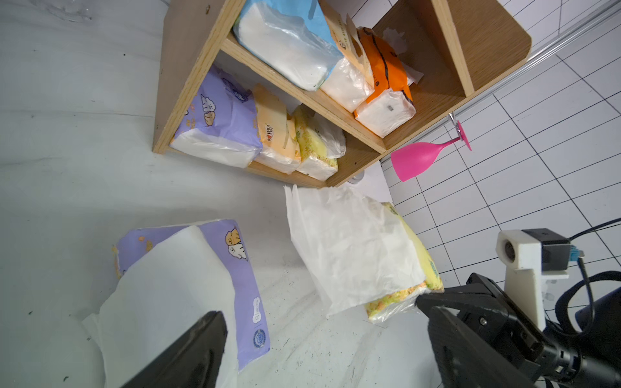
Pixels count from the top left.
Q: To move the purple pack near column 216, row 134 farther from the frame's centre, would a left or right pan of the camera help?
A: right
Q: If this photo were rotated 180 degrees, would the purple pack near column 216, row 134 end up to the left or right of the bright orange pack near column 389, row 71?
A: right
